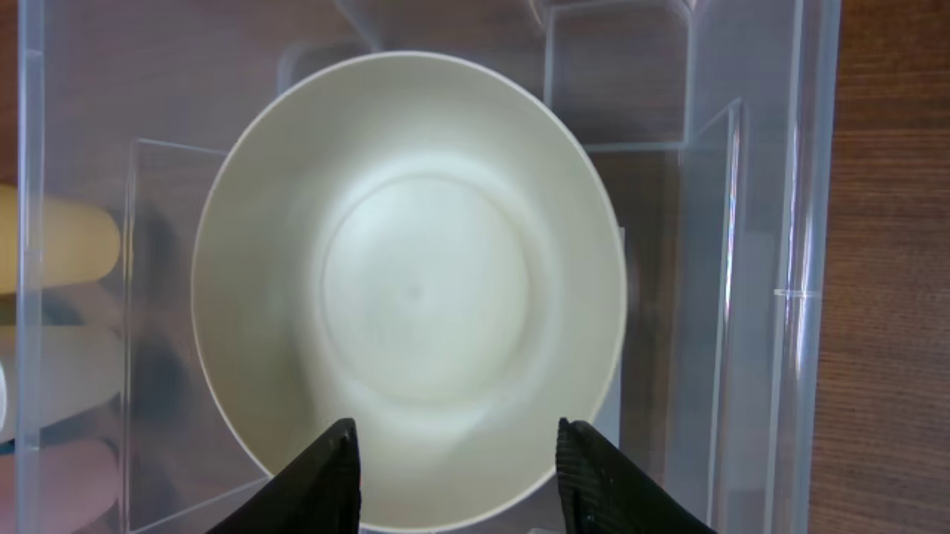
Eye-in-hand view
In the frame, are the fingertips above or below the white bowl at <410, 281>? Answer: below
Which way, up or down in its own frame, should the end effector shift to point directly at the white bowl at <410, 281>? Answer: down
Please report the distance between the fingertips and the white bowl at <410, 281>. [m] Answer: roughly 0.160 meters
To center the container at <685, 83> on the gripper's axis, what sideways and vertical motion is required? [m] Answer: 0.102 meters to the right and 0.055 meters up
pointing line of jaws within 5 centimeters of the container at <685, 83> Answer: no
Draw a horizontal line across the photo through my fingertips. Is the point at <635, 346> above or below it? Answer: above
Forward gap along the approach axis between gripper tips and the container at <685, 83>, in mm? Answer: roughly 175 millimeters
